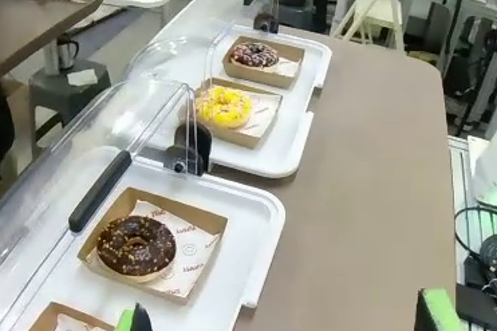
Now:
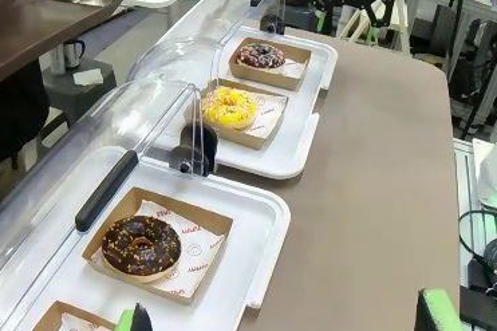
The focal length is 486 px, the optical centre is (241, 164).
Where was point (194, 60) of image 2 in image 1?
[188, 60]
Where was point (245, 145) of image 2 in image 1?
[240, 144]
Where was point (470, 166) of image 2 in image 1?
[466, 164]
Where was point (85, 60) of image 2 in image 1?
[79, 61]
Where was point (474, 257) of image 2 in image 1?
[471, 255]
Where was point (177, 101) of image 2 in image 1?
[170, 100]
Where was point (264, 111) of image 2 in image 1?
[258, 110]
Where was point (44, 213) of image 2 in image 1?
[38, 215]
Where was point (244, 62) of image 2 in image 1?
[238, 61]
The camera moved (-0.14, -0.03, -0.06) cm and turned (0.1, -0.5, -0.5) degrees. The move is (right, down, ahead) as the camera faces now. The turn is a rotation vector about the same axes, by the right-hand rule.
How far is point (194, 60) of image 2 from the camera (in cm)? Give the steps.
In image 1: (188, 60)
Lens distortion: small
With the camera's turn undone = (188, 60) rotated by (-0.1, 0.5, 0.5) degrees = (193, 61)
Disparity in x = 193 − 194 = -1 px, too small to triangulate
Estimated depth ≈ 59.1 cm
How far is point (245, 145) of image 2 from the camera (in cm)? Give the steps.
In image 1: (240, 144)
Lens distortion: small
With the camera's turn undone = (240, 144) rotated by (-0.1, 0.5, 0.5) degrees = (244, 145)
Disparity in x = 244 − 245 = -1 px, too small to triangulate
Estimated depth ≈ 73.7 cm
